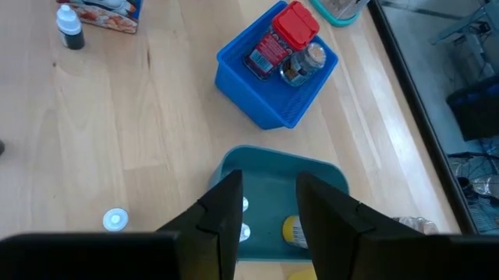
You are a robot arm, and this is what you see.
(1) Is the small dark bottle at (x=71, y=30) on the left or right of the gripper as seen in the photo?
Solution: left
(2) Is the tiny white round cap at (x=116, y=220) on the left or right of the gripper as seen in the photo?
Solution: left
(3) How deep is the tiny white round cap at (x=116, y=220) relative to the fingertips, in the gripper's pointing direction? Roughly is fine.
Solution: 6 cm
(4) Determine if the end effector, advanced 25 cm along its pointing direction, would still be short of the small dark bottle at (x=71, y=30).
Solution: no
